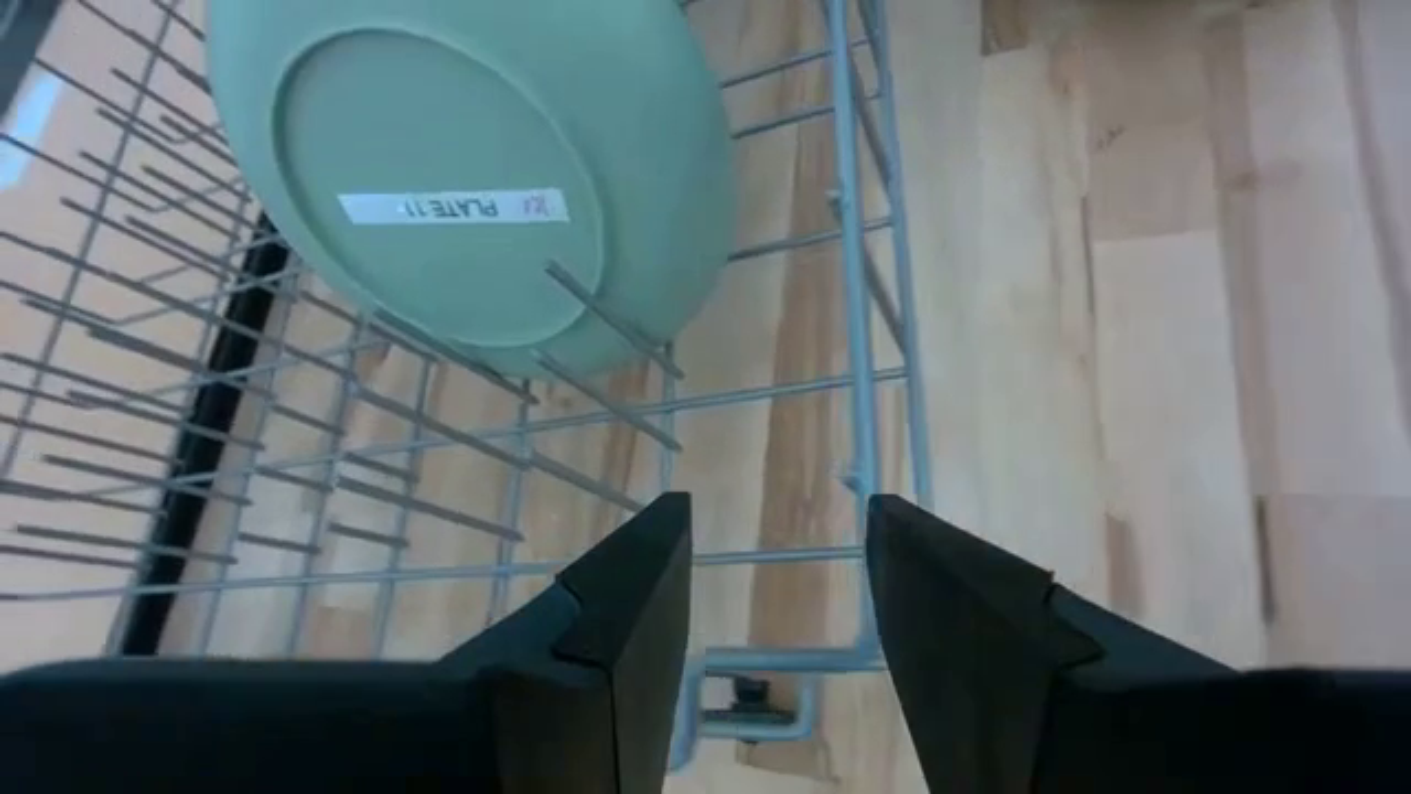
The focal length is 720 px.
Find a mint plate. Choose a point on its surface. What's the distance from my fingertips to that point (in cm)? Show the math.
Where the fingertips would meet: at (779, 528), depth ~ 11.0 cm
Mint plate: at (477, 188), depth ~ 22.9 cm
Ahead = object depth - fingertip depth = 22.9 - 11.0 = 11.9 cm
Right of the fingertips ~ -8.6 cm
Down from the fingertips ~ -8.8 cm
Total distance = sqrt(ahead**2 + right**2 + down**2) = sqrt(11.9**2 + (-8.6)**2 + (-8.8)**2) = 17.1 cm
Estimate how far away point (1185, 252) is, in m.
0.277
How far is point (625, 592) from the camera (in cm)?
7.2
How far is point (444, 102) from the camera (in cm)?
21.2
